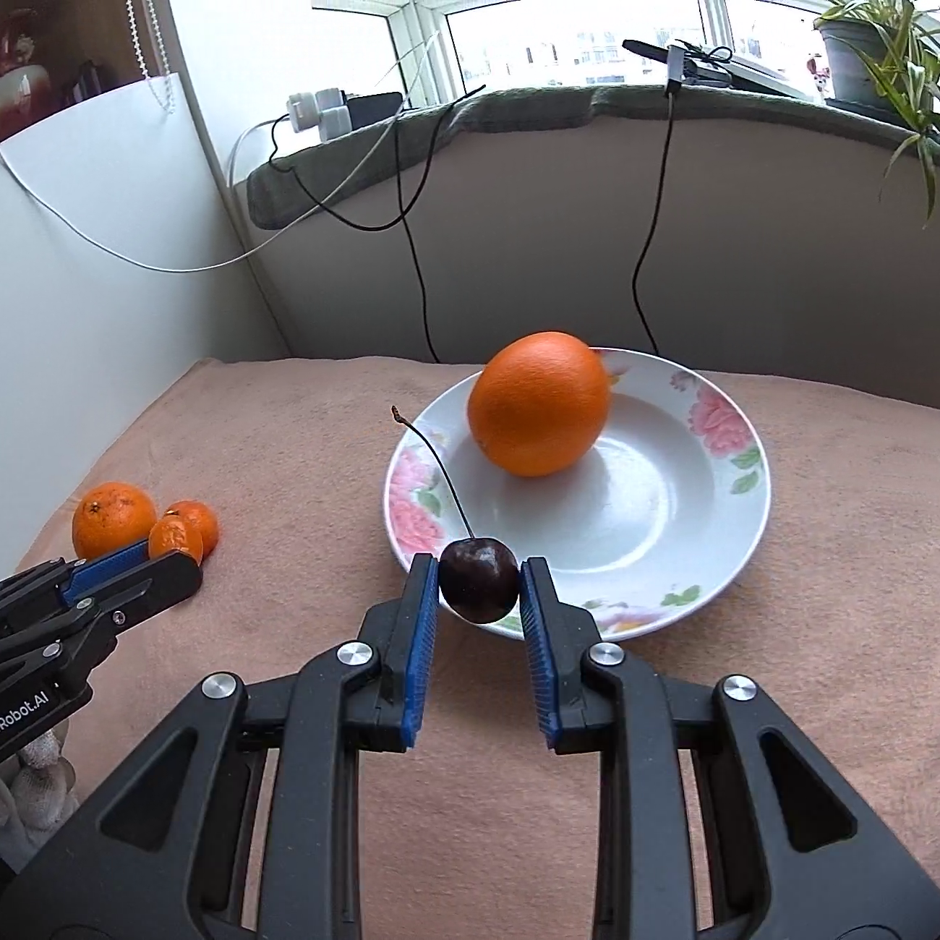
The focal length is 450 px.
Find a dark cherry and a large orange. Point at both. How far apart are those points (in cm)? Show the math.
Dark cherry: at (479, 590), depth ≈ 11.3 cm
Large orange: at (539, 403), depth ≈ 19.2 cm
Gap in the image plane ≈ 6.4 cm
Depth gap = 19.2 − 11.3 = 7.9 cm
Straight-line distance = √(gap in the image plane² + depth gap²) = √(6.4² + 7.9²) = 10.2 cm
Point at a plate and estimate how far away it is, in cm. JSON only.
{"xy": [659, 507], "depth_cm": 19.9}
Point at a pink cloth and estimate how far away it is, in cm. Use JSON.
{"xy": [832, 615], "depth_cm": 13.8}
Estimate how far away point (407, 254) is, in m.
0.425
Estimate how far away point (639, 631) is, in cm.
13.3
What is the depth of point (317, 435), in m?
0.304
